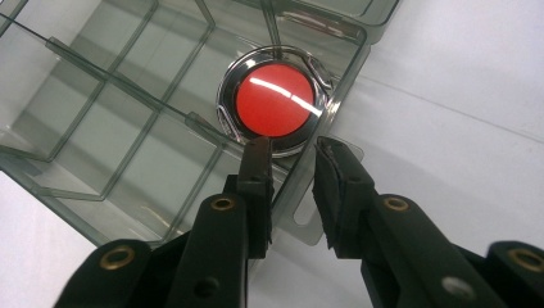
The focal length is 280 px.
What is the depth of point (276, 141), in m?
0.138
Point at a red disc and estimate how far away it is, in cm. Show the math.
Pixel: (275, 96)
Edges: (240, 117), (308, 83)
Size in pixels = sqrt((308 - 240)**2 + (117 - 83)**2) = 76 px
Real size ~ 3.9 cm
Distance = focal length * real size / size in pixels = 280 * 3.9 / 76 = 14.4 cm
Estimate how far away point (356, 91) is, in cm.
14.8
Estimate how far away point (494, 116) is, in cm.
13.2
